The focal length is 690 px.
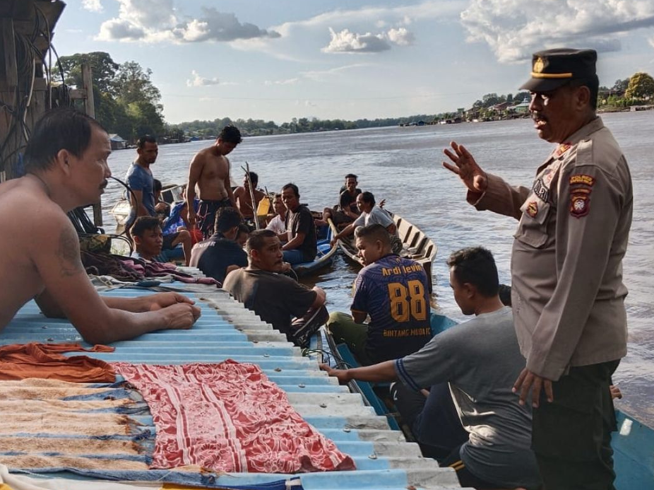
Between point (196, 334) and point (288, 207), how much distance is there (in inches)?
329

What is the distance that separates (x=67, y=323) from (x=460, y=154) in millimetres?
2453

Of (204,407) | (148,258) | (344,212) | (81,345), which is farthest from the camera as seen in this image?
(344,212)

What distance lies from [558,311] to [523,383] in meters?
0.35

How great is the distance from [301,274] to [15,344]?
1011 centimetres

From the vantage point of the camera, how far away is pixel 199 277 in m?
6.24

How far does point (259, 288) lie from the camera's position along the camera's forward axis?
5893 mm

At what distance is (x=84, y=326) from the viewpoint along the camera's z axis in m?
3.55

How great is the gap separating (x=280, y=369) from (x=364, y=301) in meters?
2.66

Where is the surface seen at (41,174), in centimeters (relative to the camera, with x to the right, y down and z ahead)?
(-147, -37, 359)

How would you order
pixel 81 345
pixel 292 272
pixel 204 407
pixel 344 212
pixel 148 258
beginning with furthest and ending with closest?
pixel 344 212, pixel 292 272, pixel 148 258, pixel 81 345, pixel 204 407

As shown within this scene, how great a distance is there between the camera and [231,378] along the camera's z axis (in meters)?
3.12

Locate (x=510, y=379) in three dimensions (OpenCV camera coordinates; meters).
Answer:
(1.04, 0.76, 3.87)

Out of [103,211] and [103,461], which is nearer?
[103,461]

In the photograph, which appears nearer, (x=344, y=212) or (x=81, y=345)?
(x=81, y=345)

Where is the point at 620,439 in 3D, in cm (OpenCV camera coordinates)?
(185, 122, 428)

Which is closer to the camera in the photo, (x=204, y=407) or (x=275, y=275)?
(x=204, y=407)

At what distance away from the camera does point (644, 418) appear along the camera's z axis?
843 cm

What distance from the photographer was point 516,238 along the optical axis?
299cm

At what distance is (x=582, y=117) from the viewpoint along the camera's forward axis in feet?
9.24

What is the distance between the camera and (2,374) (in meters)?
2.97

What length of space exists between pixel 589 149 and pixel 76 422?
7.09 feet

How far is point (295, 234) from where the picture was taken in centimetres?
1273
